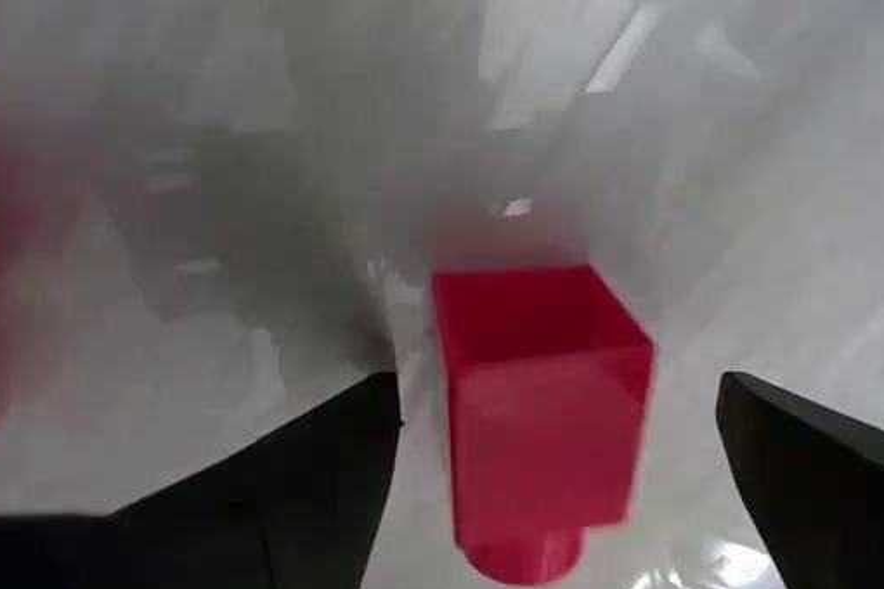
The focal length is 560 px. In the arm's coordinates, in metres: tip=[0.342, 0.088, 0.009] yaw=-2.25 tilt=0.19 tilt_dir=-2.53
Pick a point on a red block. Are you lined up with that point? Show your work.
Red block: at (533, 407)
Where the gripper would land: (561, 408)
Error right in the image ≈ -0.009 m
Error up in the image ≈ 0.012 m
Image right, in the arm's axes = (cos(yaw), sin(yaw)) = (cos(-2.25), sin(-2.25)) = (-0.628, -0.778)
Image up, in the arm's axes = (-sin(yaw), cos(yaw)) = (0.778, -0.628)
Move = error right × image right + error up × image up = -0.009 × (-0.628, -0.778) + 0.012 × (0.778, -0.628) = (0.015, -0.001) m
Goal = tip + move = (0.342, 0.088) + (0.015, -0.001) = (0.357, 0.087) m
Length of the move = √(0.015² + (-0.001)²) = 0.015 m
Lined up (within 0.02 m)? 0.015 < 0.02, so yes
